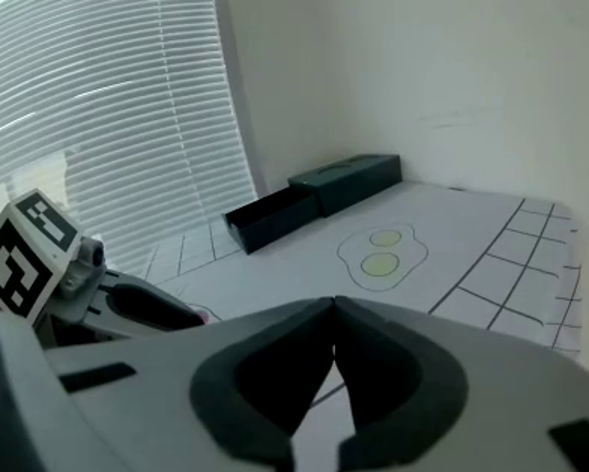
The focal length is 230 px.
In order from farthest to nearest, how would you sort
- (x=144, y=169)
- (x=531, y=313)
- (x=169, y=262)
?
(x=144, y=169) → (x=169, y=262) → (x=531, y=313)

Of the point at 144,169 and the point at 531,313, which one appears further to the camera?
the point at 144,169

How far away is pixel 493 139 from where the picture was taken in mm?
260

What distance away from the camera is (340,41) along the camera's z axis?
0.453m

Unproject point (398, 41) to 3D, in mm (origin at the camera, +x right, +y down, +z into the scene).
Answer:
(200, -389, 319)

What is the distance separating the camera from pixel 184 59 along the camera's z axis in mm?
455

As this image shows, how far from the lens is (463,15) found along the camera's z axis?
19.0cm

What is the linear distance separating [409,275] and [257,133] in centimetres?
50.9

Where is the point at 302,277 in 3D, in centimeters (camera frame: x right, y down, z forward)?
(1.0, 5.3, 29.6)

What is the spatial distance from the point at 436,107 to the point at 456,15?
0.172 meters

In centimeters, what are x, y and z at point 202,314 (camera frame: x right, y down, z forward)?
(-11.7, 10.1, 28.6)

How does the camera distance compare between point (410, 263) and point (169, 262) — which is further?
point (169, 262)

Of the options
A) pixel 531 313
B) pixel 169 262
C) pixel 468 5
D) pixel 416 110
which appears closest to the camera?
pixel 531 313

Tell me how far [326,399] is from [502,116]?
0.430 metres

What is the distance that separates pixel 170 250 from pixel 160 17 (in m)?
0.584

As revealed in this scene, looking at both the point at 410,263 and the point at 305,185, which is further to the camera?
the point at 305,185

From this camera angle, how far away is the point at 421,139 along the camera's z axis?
0.392 meters

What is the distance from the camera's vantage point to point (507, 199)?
0.270 metres

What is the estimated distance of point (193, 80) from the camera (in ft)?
1.584

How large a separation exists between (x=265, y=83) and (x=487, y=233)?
60.2cm

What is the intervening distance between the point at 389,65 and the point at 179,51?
524 mm

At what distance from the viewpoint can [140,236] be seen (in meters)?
0.559

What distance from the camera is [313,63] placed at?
1.775 feet
